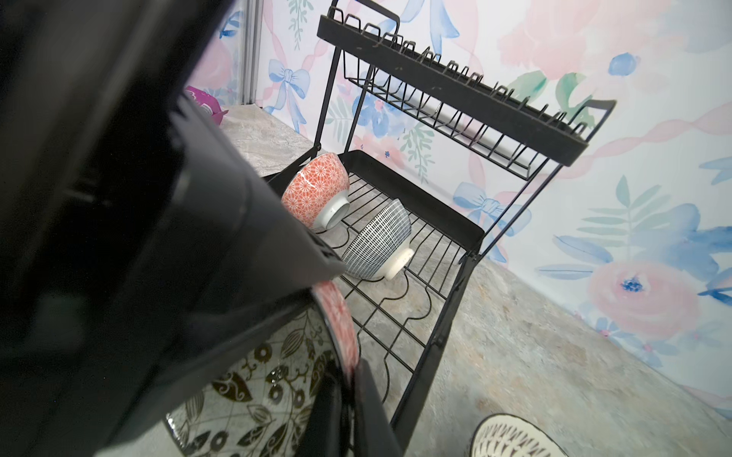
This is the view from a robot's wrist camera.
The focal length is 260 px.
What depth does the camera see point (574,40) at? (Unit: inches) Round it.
15in

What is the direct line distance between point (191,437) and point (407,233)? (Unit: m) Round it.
0.26m

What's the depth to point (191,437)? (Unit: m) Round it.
0.13m

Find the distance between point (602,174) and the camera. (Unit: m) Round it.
0.42m

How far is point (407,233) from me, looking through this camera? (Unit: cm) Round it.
32cm

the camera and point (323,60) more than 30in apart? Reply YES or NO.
NO

